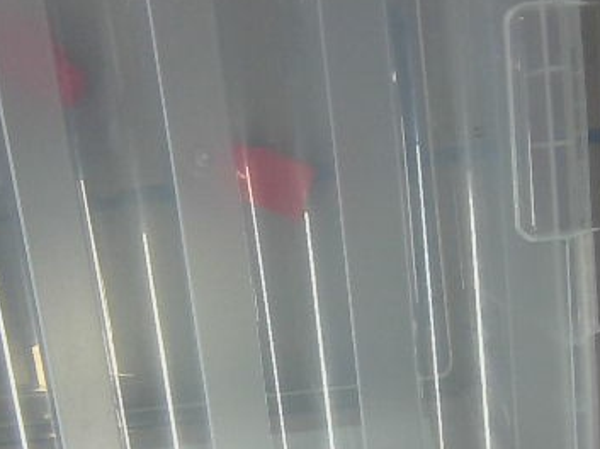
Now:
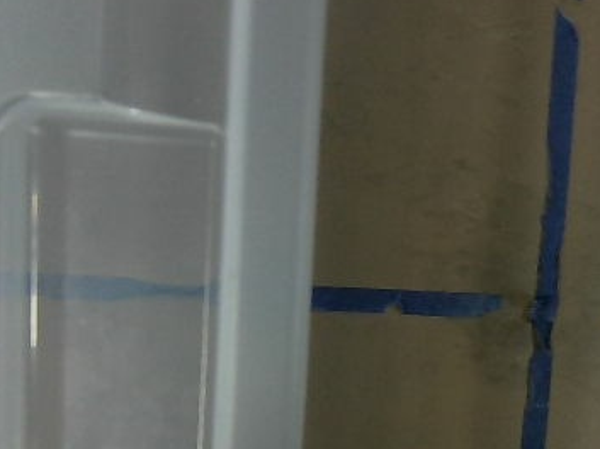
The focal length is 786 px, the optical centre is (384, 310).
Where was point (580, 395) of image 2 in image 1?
out of view
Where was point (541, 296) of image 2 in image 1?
out of view
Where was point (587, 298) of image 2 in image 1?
out of view
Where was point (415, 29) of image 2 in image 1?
out of view
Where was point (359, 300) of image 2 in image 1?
out of view
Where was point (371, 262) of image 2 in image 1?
out of view
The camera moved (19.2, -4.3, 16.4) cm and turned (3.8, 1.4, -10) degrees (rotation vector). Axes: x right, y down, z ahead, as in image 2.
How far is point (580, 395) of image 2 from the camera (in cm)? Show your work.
Match in image 1: out of view, so can't triangulate
Estimated depth ≈ 32.1 cm
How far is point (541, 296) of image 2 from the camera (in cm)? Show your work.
Match in image 1: out of view, so can't triangulate
Estimated depth ≈ 31.5 cm
